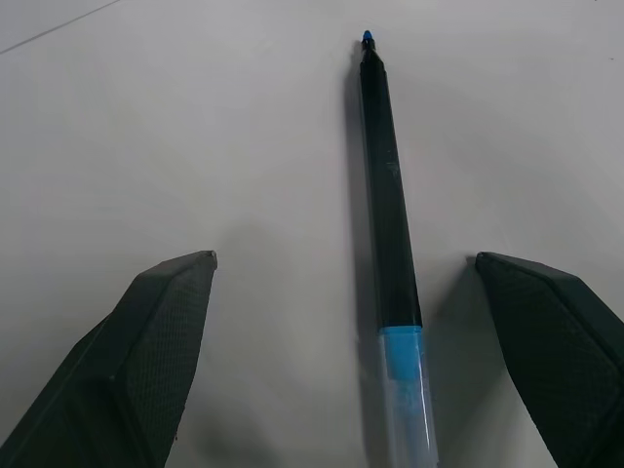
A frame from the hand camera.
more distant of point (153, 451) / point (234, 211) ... point (234, 211)
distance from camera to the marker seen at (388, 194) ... 101mm
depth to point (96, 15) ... 155mm
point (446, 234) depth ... 104mm
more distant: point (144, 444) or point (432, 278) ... point (432, 278)
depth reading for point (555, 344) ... 69mm
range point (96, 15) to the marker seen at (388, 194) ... 144mm
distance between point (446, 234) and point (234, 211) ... 59mm
